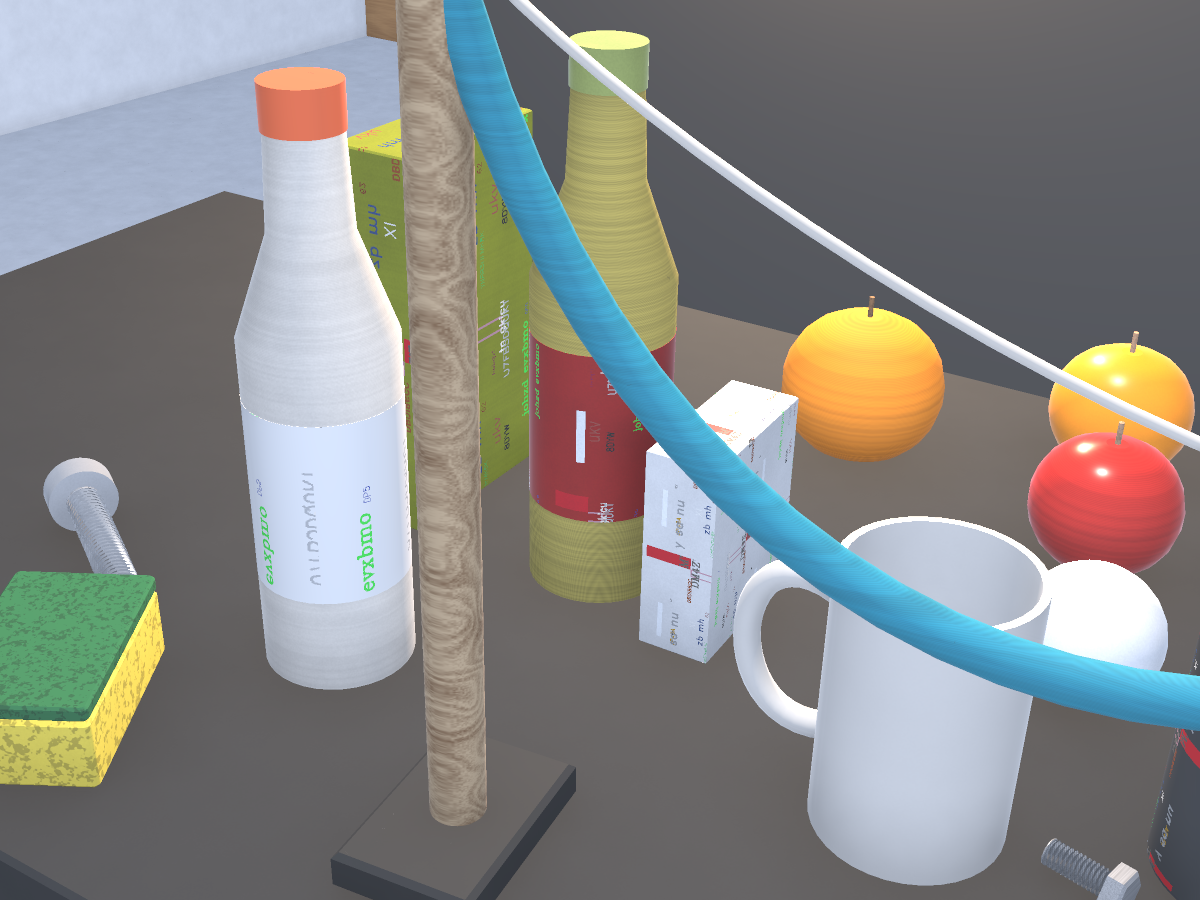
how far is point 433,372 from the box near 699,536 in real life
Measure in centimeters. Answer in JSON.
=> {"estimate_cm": 19.0}
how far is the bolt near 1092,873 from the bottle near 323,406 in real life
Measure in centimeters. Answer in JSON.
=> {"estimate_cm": 30.3}
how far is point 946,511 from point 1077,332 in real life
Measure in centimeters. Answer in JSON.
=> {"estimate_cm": 44.0}
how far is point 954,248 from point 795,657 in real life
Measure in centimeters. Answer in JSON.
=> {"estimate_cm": 59.3}
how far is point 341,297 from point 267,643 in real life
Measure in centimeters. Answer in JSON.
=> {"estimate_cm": 15.5}
